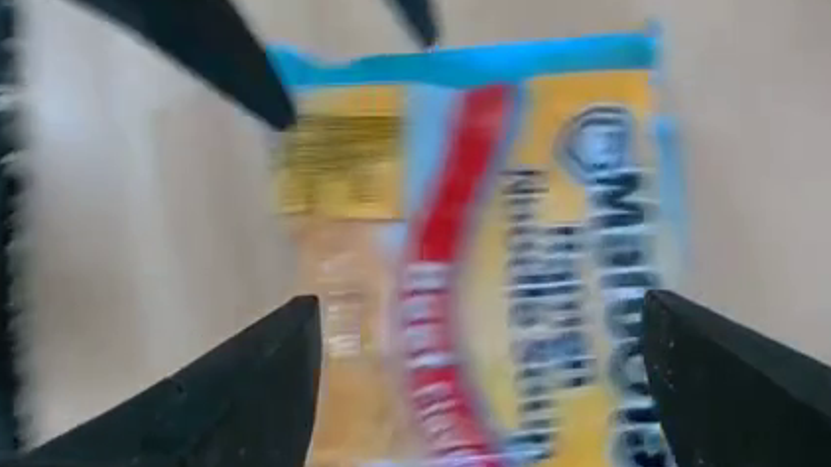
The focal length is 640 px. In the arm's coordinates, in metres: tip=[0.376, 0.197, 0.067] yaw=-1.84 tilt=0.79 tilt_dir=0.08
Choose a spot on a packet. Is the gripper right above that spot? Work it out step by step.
Packet: at (483, 298)
Spot straight below the gripper: (528, 362)
Offset right in the image: about -0.009 m
Offset up in the image: about 0.015 m
Image right, in the arm's axes = (cos(yaw), sin(yaw)) = (cos(-1.84), sin(-1.84)) = (-0.266, -0.964)
Image up, in the arm's axes = (-sin(yaw), cos(yaw)) = (0.964, -0.266)
Move = offset right * image right + offset up * image up = -0.009 * (-0.266, -0.964) + 0.015 * (0.964, -0.266) = (0.017, 0.005) m
Target = tip + move = (0.376, 0.197) + (0.017, 0.005) = (0.393, 0.202) m
Length of the move = sqrt(0.017^2 + 0.005^2) = 0.018 m
Lined up (within 0.02 m)? 0.018 < 0.02, so yes
